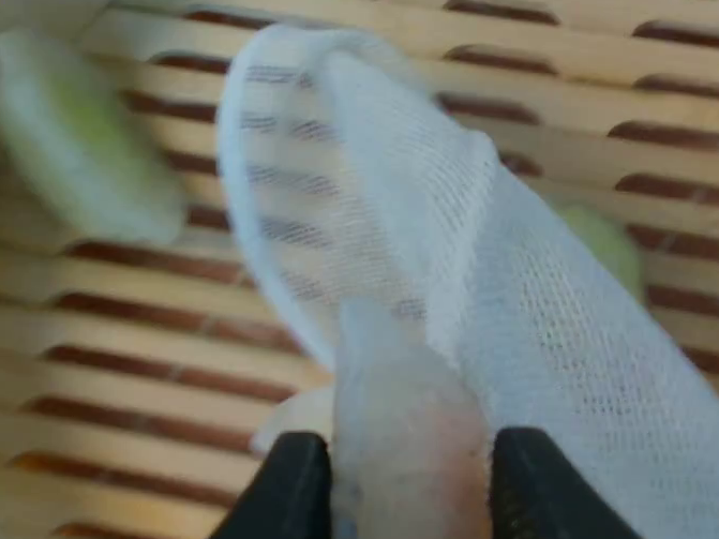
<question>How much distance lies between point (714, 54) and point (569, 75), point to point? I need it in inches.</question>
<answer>1.3</answer>
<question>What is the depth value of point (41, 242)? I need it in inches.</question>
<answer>9.8</answer>
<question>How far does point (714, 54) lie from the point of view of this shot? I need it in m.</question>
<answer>0.229</answer>
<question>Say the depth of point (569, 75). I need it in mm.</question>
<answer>237</answer>
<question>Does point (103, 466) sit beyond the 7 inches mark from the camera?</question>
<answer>yes</answer>
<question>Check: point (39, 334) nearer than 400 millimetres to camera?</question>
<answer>yes</answer>
